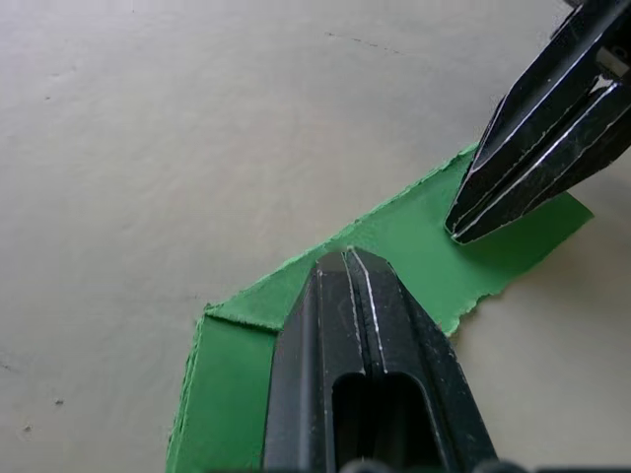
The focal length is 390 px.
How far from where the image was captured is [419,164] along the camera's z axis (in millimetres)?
130

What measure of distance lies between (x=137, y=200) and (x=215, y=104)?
4.5 centimetres

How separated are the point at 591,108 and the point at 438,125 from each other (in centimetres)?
5.2

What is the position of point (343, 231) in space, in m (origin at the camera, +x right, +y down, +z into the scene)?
(0.008, -0.001, 0.112)

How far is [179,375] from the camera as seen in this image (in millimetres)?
84

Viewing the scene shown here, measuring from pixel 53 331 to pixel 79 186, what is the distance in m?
0.043

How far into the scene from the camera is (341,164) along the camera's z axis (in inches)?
4.95

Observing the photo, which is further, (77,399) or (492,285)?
(492,285)

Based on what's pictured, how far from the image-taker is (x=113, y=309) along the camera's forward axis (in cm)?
9.2

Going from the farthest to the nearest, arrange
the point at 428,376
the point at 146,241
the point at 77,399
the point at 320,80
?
the point at 320,80 > the point at 146,241 > the point at 77,399 > the point at 428,376

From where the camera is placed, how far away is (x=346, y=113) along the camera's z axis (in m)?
0.138

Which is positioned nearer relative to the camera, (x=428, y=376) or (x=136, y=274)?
(x=428, y=376)

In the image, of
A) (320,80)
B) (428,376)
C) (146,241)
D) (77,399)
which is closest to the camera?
(428,376)

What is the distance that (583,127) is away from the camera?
96 mm

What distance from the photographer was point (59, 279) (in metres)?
0.095

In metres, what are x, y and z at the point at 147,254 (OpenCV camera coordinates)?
(-0.044, 0.005, 0.101)

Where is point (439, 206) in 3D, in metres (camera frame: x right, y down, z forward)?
(0.038, -0.009, 0.120)

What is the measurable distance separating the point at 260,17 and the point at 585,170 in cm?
13.3

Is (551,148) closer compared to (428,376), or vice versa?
(428,376)

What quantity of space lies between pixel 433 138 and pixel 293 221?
0.203 ft

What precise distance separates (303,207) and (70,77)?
0.093m

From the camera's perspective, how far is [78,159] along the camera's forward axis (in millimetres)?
114

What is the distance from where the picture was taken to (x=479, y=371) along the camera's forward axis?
0.097 m
